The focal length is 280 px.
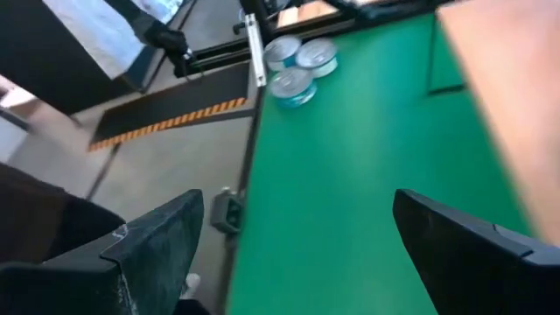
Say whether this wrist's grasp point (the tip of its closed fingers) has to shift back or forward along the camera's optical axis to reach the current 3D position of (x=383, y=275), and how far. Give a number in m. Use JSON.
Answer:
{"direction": "forward", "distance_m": 0.233}

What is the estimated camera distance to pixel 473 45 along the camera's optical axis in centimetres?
29.4

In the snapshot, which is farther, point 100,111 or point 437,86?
point 100,111

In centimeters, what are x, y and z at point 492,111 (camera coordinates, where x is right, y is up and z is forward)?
(18.8, 4.1, 25.0)

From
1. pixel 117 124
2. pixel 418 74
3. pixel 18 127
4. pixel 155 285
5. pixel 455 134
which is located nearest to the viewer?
pixel 155 285

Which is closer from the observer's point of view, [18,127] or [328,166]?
[328,166]

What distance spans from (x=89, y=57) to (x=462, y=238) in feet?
9.224

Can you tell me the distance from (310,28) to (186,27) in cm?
265.7

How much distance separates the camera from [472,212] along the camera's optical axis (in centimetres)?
34.7

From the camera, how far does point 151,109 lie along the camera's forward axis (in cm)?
233.7

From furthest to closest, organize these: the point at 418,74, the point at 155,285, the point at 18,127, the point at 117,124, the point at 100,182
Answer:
the point at 18,127, the point at 117,124, the point at 100,182, the point at 418,74, the point at 155,285

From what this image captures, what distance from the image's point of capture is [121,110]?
2.505m

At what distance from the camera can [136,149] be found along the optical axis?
2090mm

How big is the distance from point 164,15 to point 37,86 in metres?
1.395

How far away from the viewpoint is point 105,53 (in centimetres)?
224.7

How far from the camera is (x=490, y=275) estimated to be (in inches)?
2.60

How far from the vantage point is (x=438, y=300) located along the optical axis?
84 millimetres

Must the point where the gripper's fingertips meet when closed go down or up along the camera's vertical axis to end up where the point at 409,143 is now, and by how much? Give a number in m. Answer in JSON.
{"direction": "up", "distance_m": 0.039}

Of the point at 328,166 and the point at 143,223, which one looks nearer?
the point at 143,223

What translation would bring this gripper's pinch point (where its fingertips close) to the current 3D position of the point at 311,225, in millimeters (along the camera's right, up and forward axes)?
(35, -79, 303)

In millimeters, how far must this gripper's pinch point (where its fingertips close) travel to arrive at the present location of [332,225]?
309

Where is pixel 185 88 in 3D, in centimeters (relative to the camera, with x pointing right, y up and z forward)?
(-76.6, 56.4, 233.3)

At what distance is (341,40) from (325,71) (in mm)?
118

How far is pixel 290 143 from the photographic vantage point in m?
0.514

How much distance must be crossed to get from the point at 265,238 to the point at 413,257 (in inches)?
13.66

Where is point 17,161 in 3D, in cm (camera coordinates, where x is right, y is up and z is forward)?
(-248.0, -3.6, 267.8)

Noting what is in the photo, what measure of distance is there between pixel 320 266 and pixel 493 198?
231 mm
